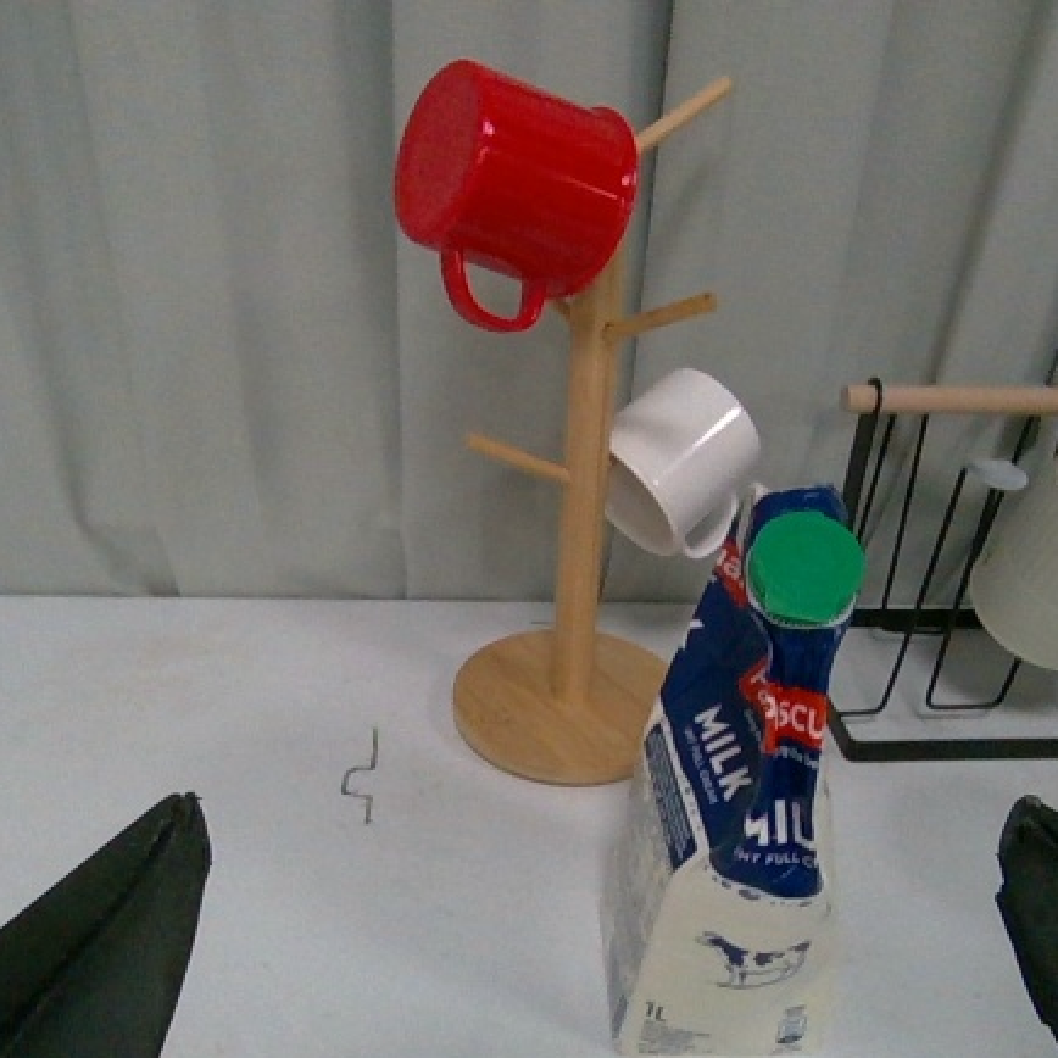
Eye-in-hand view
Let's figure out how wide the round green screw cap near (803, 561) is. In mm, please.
31 mm
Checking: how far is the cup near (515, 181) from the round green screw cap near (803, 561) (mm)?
178 mm
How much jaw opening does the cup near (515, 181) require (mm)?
90 mm
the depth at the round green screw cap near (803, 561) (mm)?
266 mm
